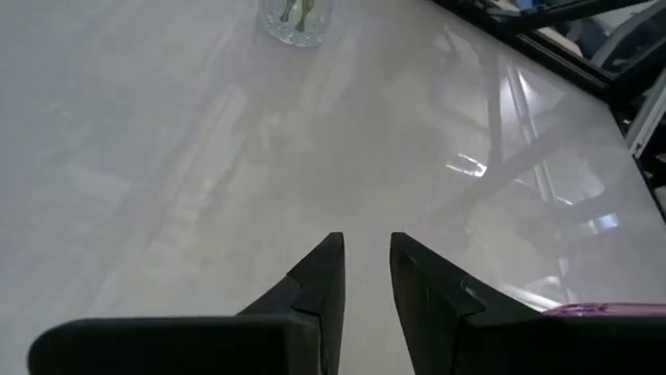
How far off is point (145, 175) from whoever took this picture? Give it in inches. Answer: Around 7.4 in.
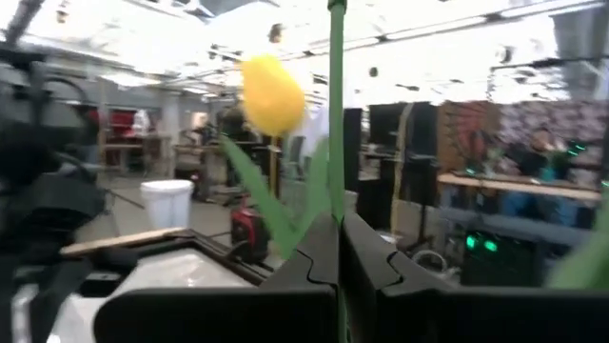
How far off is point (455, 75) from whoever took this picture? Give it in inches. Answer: Around 148.1 in.
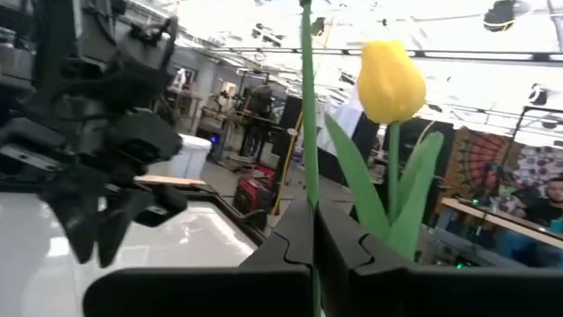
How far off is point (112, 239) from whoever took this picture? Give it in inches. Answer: Around 10.3 in.
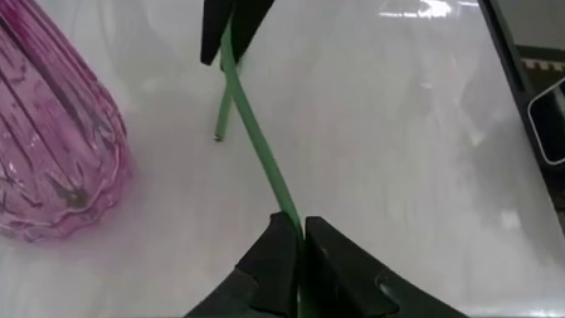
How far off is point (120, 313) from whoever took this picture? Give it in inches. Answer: Around 6.3 in.
